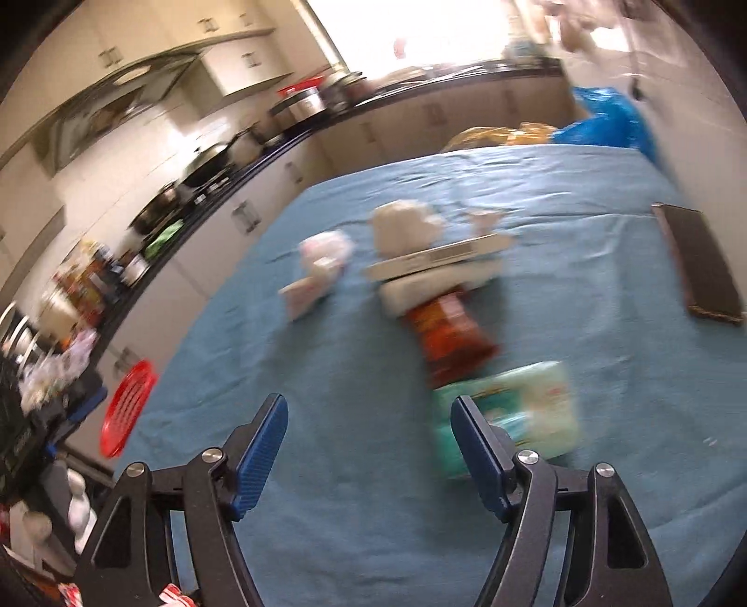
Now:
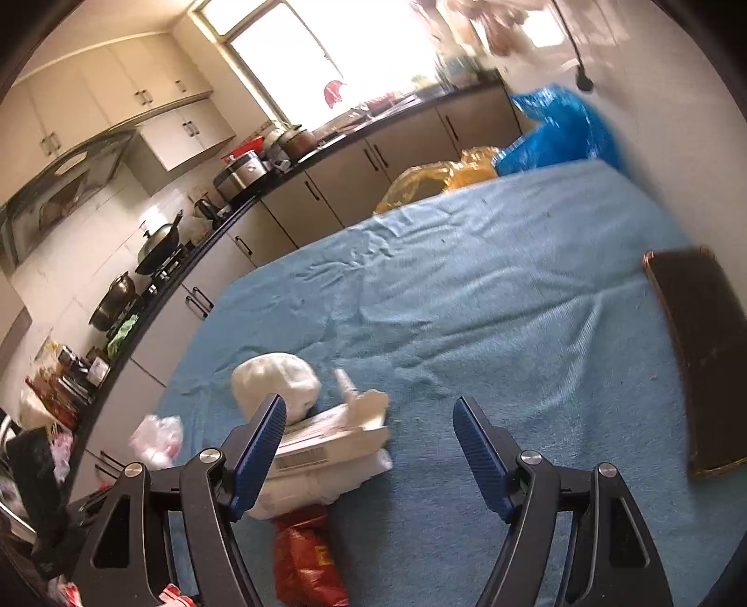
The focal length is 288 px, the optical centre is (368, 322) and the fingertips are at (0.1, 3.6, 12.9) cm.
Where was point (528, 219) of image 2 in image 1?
[581, 171]
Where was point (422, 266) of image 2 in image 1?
[503, 182]
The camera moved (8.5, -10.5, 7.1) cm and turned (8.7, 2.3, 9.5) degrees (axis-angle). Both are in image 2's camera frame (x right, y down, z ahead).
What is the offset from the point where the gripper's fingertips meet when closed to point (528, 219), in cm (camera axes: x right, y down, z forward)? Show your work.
Match in image 1: (581, 171)
Lens distortion: too large to triangulate
Depth by eye ≈ 24.5 cm
Right of the camera ≈ 16.2 cm
Down from the camera ≈ -10.4 cm
From the fingertips = (right, down, depth) − fingertips = (16.2, -10.4, 24.5) − (0.1, 3.6, 12.9) = (16.1, -14.0, 11.6) cm
Would the fingertips close on that exact spot? no
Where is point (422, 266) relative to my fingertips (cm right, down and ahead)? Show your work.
Match in image 1: (503, 182)
Lens distortion: too large to triangulate
Depth by eye ≈ 27.7 cm
Right of the camera ≈ 5.4 cm
Down from the camera ≈ -5.6 cm
From the fingertips = (right, down, depth) − fingertips = (5.4, -5.6, 27.7) − (0.1, 3.6, 12.9) = (5.3, -9.2, 14.8) cm
Would the fingertips close on that exact spot? no
